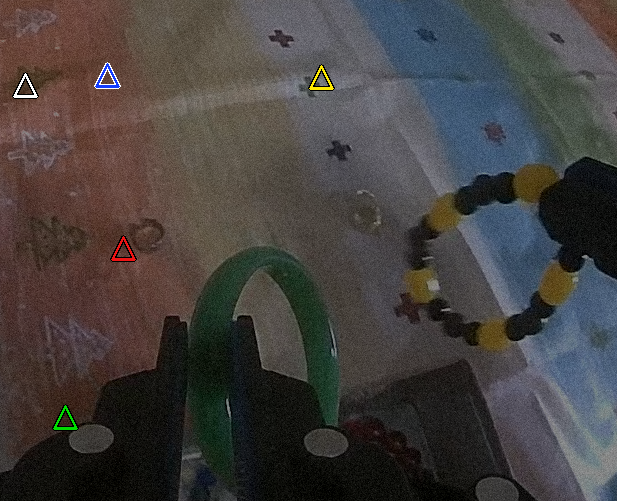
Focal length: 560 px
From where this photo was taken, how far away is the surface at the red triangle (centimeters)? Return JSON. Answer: {"estimate_cm": 30.3}
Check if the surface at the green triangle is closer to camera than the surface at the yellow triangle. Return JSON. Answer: {"estimate": true}
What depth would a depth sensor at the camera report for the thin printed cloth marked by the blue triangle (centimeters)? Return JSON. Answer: {"estimate_cm": 36.0}
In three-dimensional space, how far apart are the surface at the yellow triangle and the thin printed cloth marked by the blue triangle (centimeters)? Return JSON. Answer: {"estimate_cm": 15.7}
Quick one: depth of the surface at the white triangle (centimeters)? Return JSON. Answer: {"estimate_cm": 33.9}
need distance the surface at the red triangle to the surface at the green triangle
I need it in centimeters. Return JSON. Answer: {"estimate_cm": 10.3}
